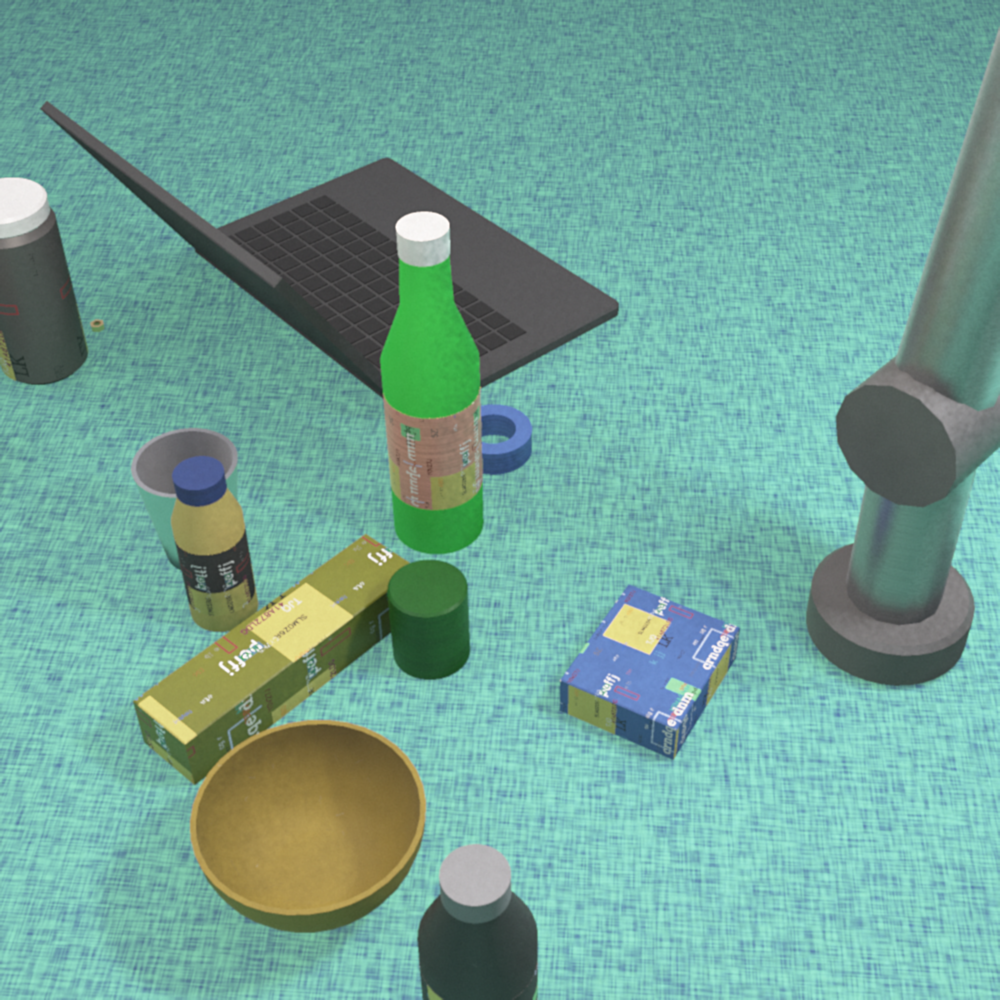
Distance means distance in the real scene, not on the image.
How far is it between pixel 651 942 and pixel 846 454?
28.0 cm

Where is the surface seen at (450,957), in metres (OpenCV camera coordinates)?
(-0.021, 0.193, 0.639)

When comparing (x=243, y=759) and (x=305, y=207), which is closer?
(x=243, y=759)

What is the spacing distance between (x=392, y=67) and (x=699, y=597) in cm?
76.5

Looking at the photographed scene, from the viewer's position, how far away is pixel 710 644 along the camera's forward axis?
2.918ft

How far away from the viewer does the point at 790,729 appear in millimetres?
879

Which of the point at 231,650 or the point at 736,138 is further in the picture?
the point at 736,138

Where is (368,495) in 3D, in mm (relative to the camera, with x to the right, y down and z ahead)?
(-90, -3, 1032)

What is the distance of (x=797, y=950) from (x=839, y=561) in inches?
10.04

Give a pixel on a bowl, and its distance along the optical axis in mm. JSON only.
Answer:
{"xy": [309, 824], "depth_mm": 828}

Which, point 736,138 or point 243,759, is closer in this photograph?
point 243,759

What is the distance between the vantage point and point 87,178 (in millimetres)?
1347

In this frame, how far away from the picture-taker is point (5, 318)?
1080 mm

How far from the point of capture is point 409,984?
29.99 inches

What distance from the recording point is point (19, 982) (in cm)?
76.5

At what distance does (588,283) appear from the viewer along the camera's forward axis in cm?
119.5

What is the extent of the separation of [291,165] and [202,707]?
66.1cm

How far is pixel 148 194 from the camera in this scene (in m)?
1.040
